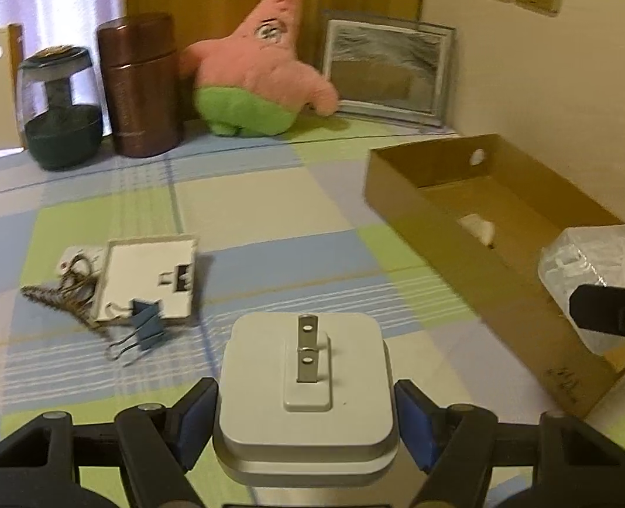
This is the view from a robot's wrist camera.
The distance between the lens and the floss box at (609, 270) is 16.6 cm.
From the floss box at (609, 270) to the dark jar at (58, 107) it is 62.8 cm.
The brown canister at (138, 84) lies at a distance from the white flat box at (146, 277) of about 29.9 cm.
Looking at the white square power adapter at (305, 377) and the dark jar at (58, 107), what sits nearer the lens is the white square power adapter.
